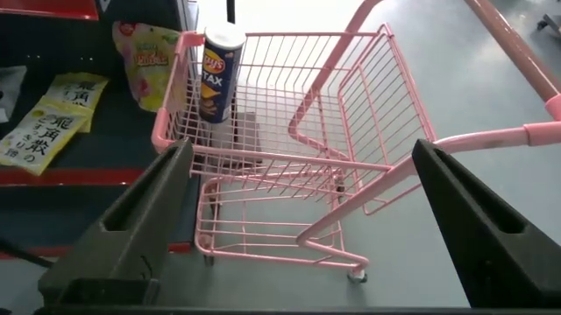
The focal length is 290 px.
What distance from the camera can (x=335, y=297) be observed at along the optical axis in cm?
106.9

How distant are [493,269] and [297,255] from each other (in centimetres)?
109.1

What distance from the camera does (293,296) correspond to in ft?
3.439

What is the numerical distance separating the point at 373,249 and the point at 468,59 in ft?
5.633

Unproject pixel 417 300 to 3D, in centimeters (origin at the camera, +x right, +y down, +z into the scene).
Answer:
(54.0, 55.0, 110.7)

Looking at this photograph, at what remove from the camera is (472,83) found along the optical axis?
6.309 ft

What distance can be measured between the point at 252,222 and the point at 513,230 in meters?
1.095

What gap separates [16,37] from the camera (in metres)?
0.675

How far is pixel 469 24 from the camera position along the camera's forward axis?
2351 mm

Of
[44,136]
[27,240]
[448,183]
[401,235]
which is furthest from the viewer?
[401,235]

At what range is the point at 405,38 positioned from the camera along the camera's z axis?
2091mm

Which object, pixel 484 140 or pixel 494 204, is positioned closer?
pixel 494 204

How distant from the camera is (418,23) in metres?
2.228

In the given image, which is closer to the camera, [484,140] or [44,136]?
[484,140]

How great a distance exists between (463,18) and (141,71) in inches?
106.61

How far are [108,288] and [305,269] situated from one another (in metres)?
1.123

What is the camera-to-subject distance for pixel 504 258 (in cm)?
7.0

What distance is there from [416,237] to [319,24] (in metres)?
1.558

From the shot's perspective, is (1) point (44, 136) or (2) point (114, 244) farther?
(1) point (44, 136)

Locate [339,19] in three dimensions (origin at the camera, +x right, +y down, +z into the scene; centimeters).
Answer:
(45.7, -102.4, 212.0)

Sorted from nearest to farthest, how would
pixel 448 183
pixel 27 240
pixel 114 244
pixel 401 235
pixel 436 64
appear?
pixel 114 244 < pixel 448 183 < pixel 27 240 < pixel 401 235 < pixel 436 64

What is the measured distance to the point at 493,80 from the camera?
1.975 metres

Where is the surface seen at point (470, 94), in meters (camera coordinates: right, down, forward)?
(1.250, -0.417, 1.858)
